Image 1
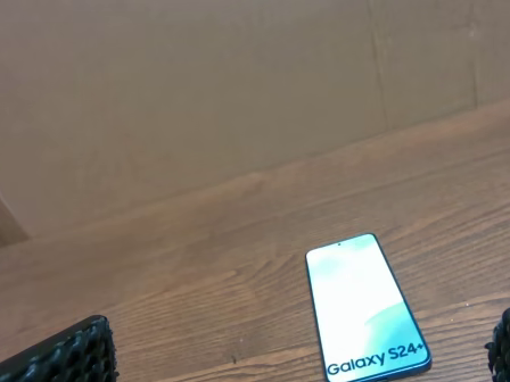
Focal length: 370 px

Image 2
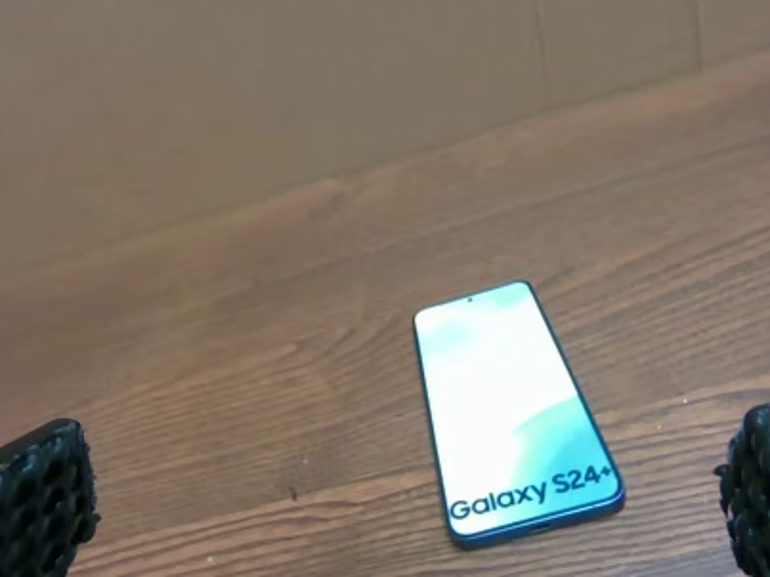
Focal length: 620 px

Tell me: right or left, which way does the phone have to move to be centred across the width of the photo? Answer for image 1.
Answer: Left
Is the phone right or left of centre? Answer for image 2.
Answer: Right
